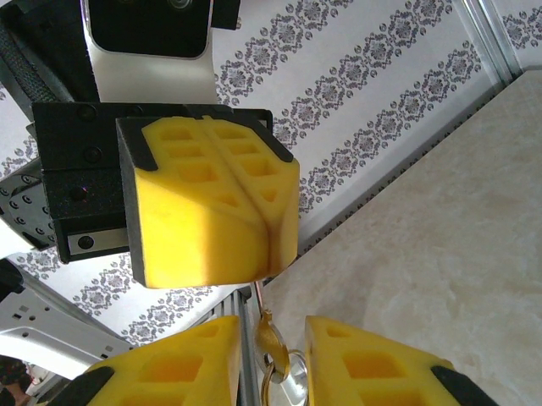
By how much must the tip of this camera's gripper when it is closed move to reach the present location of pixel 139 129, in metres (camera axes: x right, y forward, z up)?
(-0.043, 0.012, 0.060)

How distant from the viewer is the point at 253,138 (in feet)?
0.386

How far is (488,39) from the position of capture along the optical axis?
63.4 cm

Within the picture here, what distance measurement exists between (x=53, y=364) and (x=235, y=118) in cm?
39.4

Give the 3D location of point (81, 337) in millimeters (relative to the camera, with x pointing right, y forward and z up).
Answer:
(-225, 392, -155)

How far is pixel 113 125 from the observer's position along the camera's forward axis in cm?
12.6

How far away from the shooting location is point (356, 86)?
2.143ft

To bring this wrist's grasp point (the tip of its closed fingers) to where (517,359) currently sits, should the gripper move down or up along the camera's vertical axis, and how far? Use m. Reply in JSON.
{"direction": "down", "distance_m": 0.107}

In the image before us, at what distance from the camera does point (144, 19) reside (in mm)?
123

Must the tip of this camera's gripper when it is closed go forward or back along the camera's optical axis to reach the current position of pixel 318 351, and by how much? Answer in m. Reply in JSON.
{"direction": "back", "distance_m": 0.021}

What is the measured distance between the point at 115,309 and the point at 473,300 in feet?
2.272

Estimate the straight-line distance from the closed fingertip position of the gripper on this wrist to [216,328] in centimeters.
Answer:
1.9

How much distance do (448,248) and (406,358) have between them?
43.8 cm

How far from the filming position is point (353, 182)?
0.721m

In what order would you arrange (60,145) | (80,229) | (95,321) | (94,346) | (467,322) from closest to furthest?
(60,145)
(80,229)
(467,322)
(94,346)
(95,321)

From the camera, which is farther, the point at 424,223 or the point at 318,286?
the point at 318,286

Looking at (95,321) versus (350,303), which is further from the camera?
(95,321)

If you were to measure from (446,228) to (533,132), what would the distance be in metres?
0.203

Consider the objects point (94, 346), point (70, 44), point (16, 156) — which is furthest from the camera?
point (16, 156)

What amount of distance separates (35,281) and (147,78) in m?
0.729

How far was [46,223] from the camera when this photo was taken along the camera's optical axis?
225 mm

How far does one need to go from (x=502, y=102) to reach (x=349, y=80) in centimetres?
27.9

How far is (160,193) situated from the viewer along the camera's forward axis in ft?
0.274

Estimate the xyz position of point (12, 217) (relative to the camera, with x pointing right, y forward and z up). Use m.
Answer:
(-0.181, 0.230, -0.008)

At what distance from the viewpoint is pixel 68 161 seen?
0.122m

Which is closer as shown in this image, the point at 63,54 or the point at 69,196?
the point at 69,196

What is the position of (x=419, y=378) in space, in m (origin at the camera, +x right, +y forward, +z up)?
(0.027, 0.060, -0.032)
